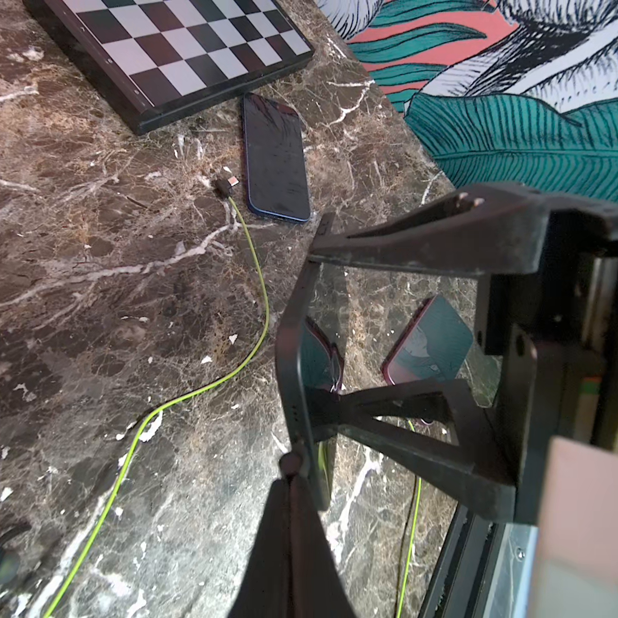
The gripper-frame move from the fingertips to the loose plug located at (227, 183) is 2.3 inches to the left, 1.2 inches up and 11.0 inches forward.
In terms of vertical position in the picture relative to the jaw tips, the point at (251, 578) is further down.
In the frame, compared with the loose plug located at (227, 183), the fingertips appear lower.
